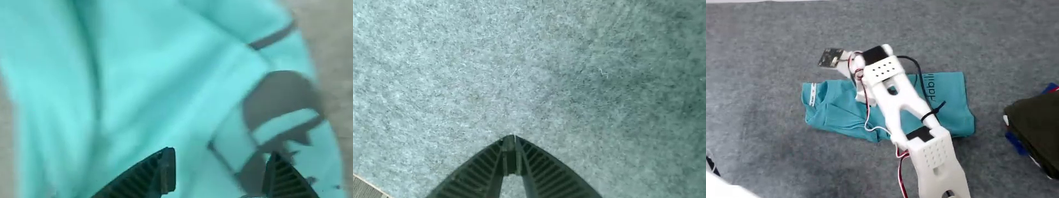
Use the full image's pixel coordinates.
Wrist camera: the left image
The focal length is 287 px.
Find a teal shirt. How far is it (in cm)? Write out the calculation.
Position in the image: (145, 52)
Edge pixels: (15, 109), (321, 109)
Apparent span = 321 - 15 = 306 px
True span ~ 14.6 cm
Distance = focal length * true span / apparent span = 287 * 14.6 / 306 = 13.7 cm
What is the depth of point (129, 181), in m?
0.105
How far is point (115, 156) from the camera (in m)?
0.143
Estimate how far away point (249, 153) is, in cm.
14.3
